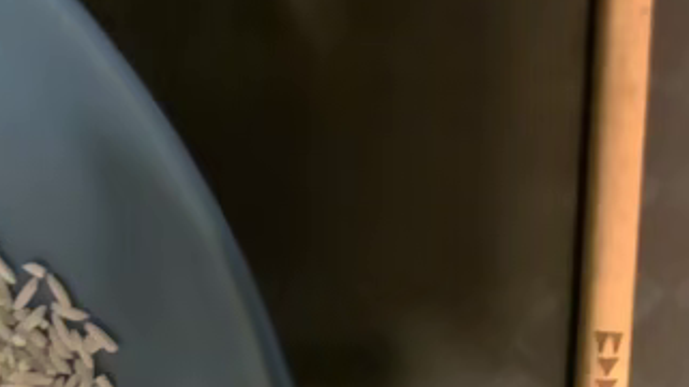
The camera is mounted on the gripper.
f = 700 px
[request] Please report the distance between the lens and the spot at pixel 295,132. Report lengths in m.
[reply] 0.117
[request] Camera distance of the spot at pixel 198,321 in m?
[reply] 0.103
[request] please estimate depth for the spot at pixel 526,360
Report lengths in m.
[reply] 0.121
